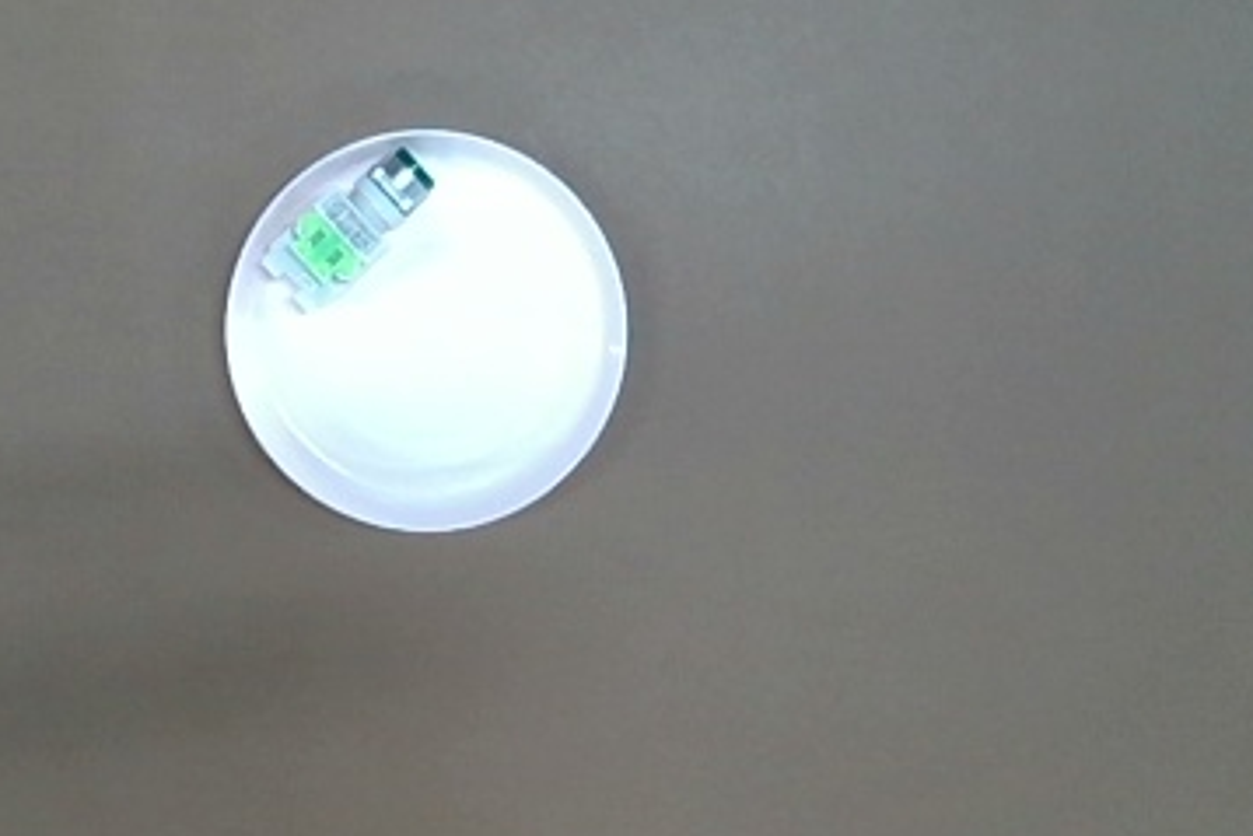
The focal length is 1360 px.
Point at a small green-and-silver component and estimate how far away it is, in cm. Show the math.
Position in the image: (337, 236)
Endpoints: (291, 285), (418, 159)
Span in the image = sqrt((418 - 291)^2 + (285 - 159)^2) = 179 px
Real span ≈ 8.0 cm
Distance = focal length * real span / span in the image = 1360 * 8.0 / 179 = 60.8 cm
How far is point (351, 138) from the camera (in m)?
0.63
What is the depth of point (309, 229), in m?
0.60
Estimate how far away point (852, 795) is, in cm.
67.6
